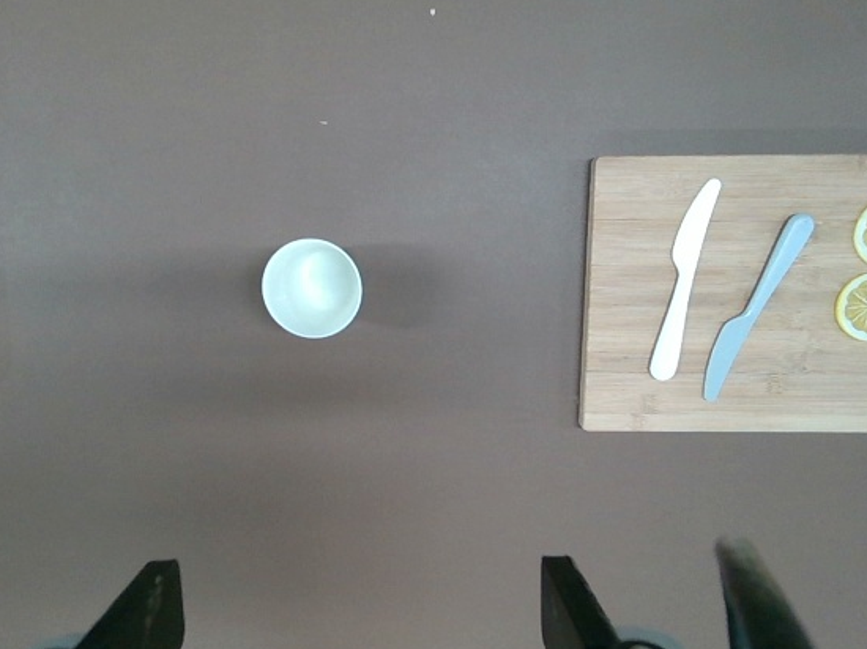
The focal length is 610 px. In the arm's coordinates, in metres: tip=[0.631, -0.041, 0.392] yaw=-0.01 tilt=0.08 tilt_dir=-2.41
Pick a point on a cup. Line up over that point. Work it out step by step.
Cup: pixel (311, 285)
Going straight down, the gripper lands at: (410, 337)
Offset right in the image ≈ -0.085 m
Offset up in the image ≈ 0.047 m
Image right, in the arm's axes = (cos(yaw), sin(yaw)) = (cos(-0.01), sin(-0.01)) = (1.000, -0.010)
Image up, in the arm's axes = (-sin(yaw), cos(yaw)) = (0.010, 1.000)
Move = offset right · image right + offset up · image up = -0.085 · (1.000, -0.010) + 0.047 · (0.010, 1.000) = (-0.085, 0.048) m
Goal = tip + move = (0.631, -0.041) + (-0.085, 0.048) = (0.546, 0.007) m
Length of the move = √((-0.085)² + 0.048²) = 0.098 m
Lined up before the move (within 0.02 m)? 0.098 ≥ 0.02, so no
